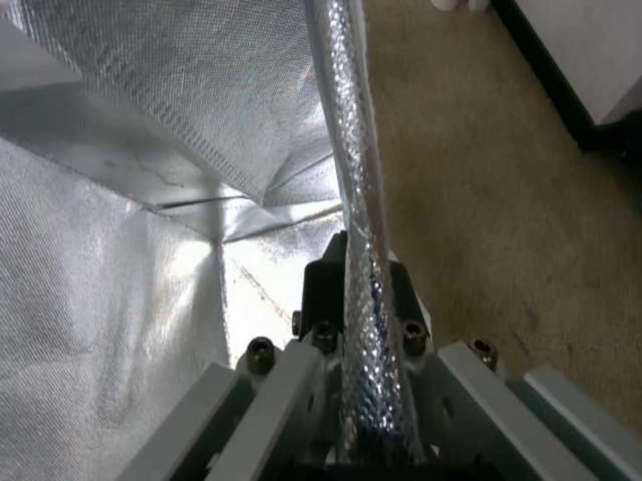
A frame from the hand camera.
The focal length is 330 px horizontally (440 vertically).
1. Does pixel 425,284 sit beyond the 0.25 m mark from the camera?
Yes
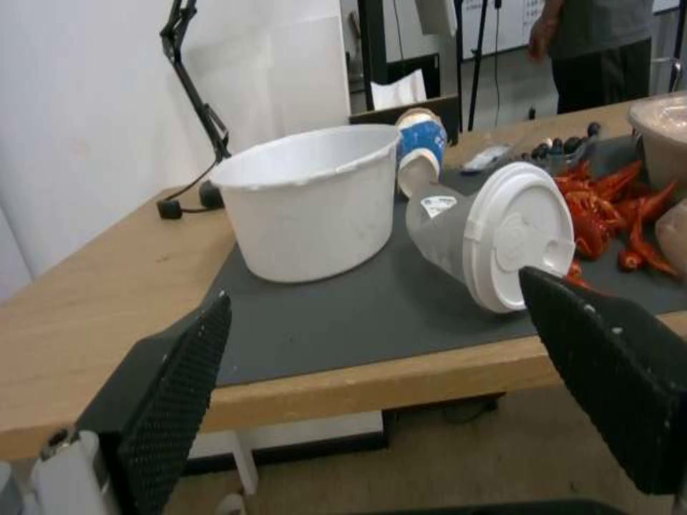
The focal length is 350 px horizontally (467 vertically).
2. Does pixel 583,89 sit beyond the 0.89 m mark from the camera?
Yes
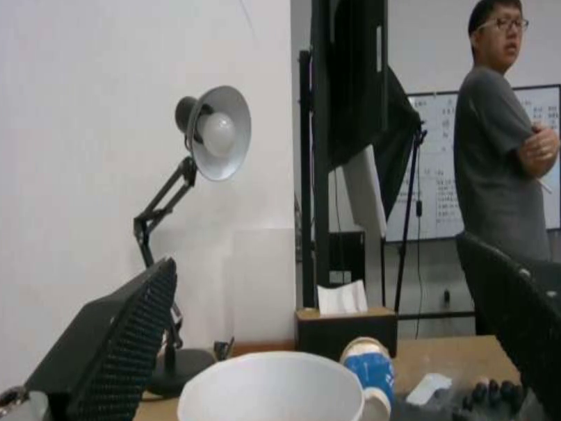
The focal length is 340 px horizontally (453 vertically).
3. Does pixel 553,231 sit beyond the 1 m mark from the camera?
Yes
